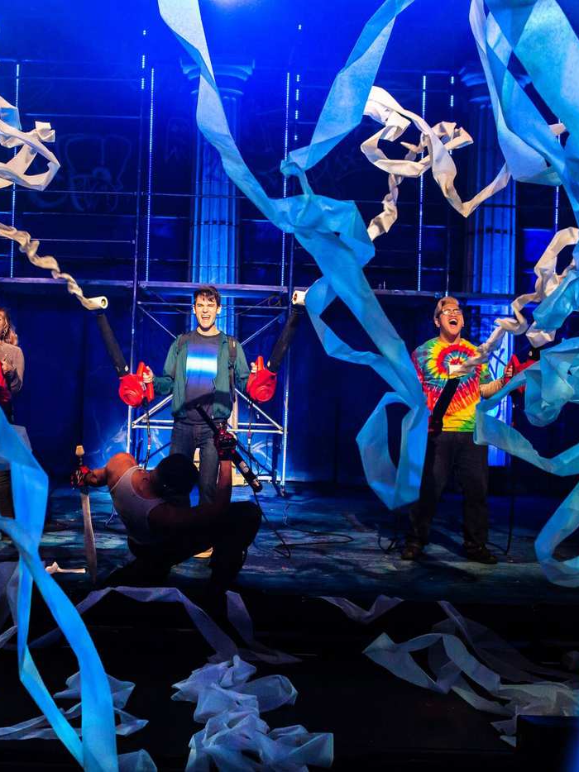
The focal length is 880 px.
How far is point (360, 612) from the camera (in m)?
3.60
